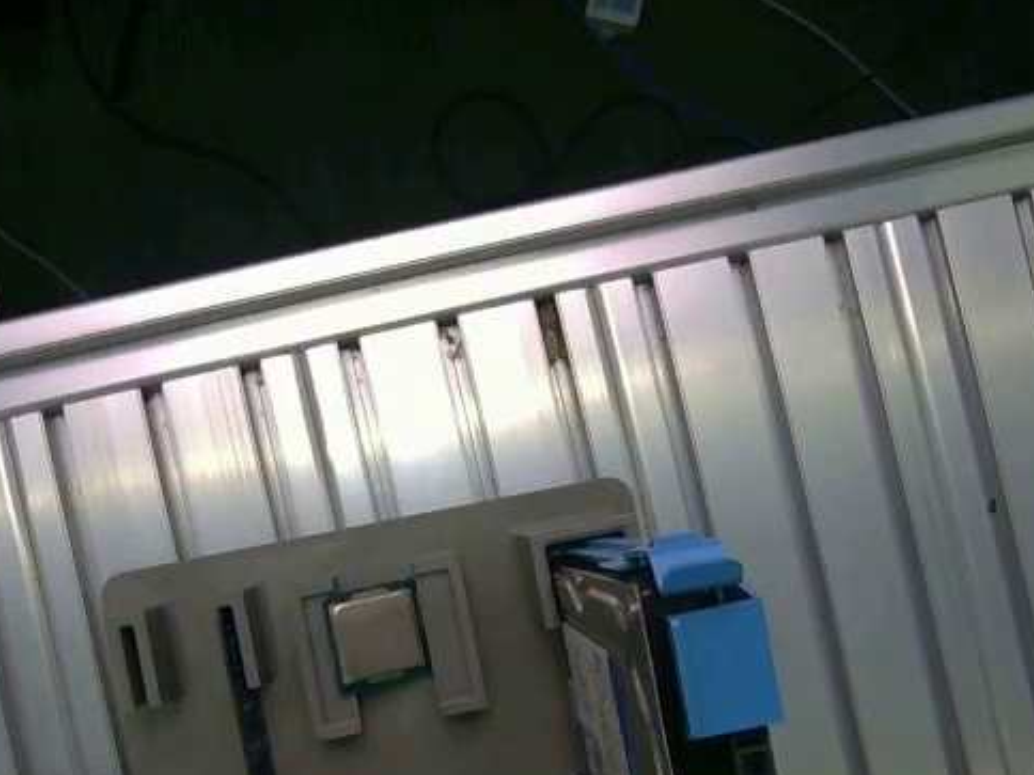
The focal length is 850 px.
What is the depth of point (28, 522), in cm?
33.4
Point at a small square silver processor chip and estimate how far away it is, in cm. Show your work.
Position in the image: (374, 628)
Endpoints: (367, 590), (385, 676)
Apparent size = √((385 - 367)² + (676 - 590)²) = 88 px
True size ≈ 3.3 cm
Distance = focal length × true size / apparent size = 850 × 3.3 / 88 = 31.9 cm
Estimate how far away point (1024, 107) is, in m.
0.339
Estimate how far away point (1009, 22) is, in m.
1.212
